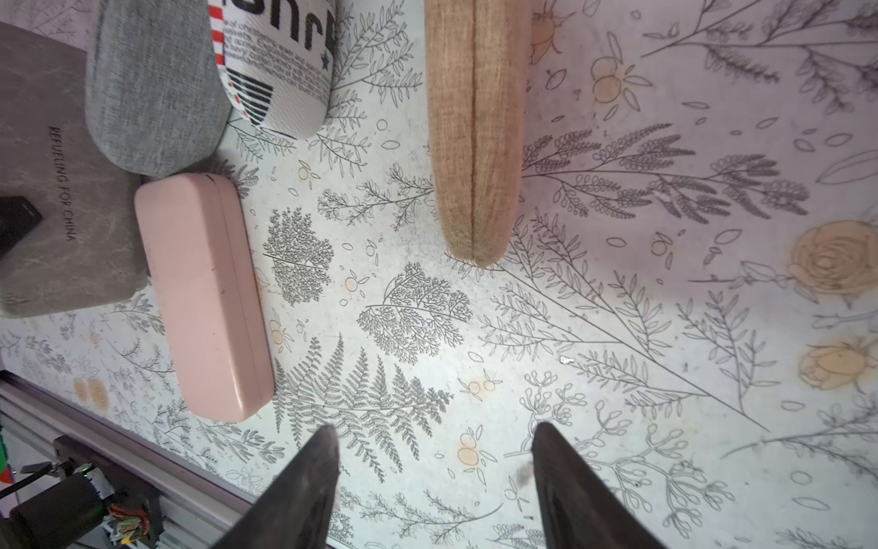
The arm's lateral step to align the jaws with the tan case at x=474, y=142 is 1.3 centimeters to the right.
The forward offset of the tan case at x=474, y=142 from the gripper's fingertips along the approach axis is 4.9 centimeters.
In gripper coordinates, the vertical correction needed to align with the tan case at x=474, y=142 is 7.8 centimeters up.
